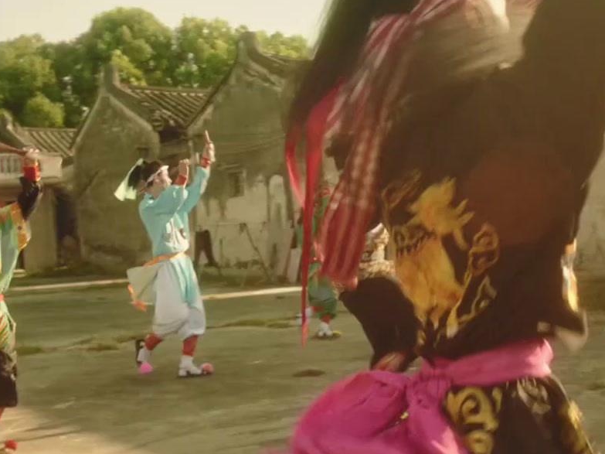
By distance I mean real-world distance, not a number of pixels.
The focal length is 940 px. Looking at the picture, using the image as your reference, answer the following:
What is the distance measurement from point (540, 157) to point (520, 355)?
0.33m

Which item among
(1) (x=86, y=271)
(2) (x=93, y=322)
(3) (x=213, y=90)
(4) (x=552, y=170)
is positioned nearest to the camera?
(4) (x=552, y=170)

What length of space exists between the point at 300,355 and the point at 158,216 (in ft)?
6.53

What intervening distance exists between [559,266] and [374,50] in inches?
19.1

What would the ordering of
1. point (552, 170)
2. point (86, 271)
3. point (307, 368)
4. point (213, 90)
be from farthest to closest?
point (86, 271)
point (213, 90)
point (307, 368)
point (552, 170)

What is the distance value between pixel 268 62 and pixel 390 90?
17453 mm

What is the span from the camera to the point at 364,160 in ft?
5.33

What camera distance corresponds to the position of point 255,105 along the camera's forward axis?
19.4 m

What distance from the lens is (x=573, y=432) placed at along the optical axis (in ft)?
4.90

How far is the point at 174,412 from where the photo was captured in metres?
6.63

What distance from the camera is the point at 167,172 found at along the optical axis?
802 cm

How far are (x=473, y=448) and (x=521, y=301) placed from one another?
0.25m

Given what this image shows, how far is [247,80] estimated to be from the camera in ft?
63.9

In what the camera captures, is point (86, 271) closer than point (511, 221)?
No

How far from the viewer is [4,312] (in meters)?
5.60

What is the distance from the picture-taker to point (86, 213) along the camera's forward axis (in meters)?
26.1

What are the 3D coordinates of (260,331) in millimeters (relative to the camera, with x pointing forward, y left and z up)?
(10947, 488, -1214)

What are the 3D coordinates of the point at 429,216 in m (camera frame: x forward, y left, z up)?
(1.58, -0.22, 0.02)

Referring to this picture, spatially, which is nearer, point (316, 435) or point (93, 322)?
point (316, 435)

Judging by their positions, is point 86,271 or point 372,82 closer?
point 372,82

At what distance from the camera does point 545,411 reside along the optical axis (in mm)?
1493

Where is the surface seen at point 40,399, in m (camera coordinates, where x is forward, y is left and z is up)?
(7.51, 2.03, -1.35)

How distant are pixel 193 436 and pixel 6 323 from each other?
1.28 metres
